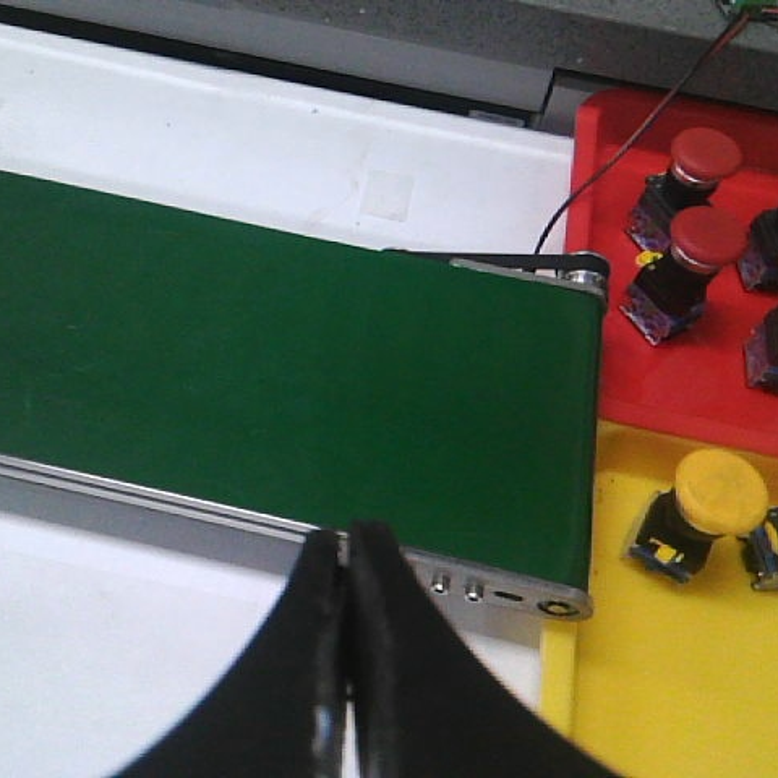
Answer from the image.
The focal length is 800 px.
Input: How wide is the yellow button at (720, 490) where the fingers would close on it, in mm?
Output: 36
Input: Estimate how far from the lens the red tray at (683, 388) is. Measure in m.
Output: 0.444
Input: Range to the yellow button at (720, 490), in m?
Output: 0.328
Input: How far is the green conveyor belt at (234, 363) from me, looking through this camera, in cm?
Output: 35.9
